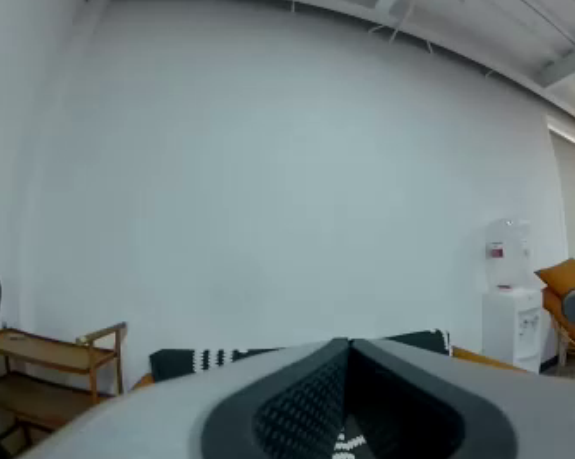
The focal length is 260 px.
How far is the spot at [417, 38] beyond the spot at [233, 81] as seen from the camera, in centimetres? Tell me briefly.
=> 23 cm, approximately.
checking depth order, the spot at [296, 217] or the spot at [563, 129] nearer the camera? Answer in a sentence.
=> The spot at [296, 217] is nearer the lens.
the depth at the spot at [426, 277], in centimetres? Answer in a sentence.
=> I'd say 130 cm.
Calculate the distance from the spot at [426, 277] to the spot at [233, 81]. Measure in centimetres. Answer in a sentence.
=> I get 152 cm.
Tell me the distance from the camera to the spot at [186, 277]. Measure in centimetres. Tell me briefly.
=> 118 cm, roughly.
